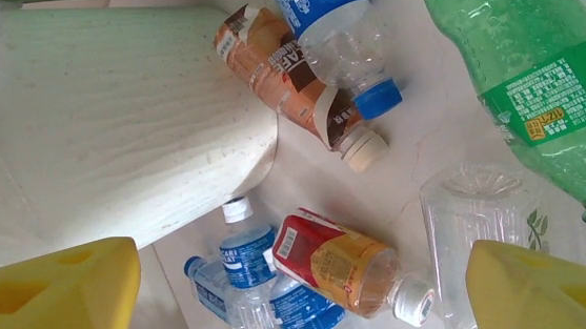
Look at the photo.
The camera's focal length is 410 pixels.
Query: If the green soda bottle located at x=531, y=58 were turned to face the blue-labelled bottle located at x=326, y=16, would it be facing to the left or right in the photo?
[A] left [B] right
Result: A
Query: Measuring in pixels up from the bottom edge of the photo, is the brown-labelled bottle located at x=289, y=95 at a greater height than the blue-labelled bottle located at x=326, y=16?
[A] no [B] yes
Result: A
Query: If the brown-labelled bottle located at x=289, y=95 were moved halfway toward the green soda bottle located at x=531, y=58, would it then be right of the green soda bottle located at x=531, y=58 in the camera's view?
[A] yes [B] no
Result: B
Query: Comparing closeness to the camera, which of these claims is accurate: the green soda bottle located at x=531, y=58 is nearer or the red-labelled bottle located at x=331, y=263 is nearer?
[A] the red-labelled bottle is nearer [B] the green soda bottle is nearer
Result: B
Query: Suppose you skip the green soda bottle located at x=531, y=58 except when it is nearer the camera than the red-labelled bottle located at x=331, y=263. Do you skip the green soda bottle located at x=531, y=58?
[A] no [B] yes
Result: A
